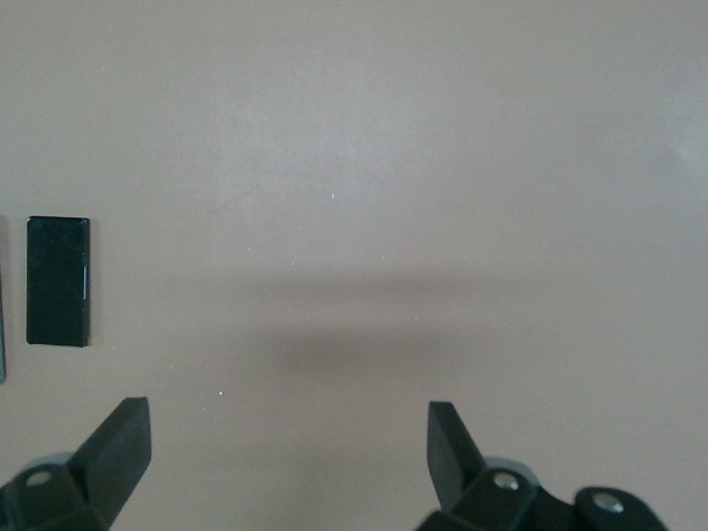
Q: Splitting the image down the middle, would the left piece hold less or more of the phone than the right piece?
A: more
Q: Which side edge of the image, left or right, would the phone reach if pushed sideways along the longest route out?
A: right
